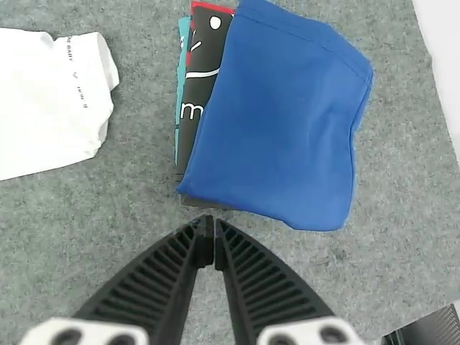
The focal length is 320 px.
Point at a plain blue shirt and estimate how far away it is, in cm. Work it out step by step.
Location: (287, 129)
Edge pixels: (258, 214), (321, 22)
Size in the image = √((321 - 258)² + (214 - 22)²) = 202 px
True size ≈ 16.5 cm
Distance from the camera = focal length · true size / size in the image = 320 · 16.5 / 202 = 26.1 cm
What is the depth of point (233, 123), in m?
0.26
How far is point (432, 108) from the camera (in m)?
0.41
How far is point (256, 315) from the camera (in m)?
0.08
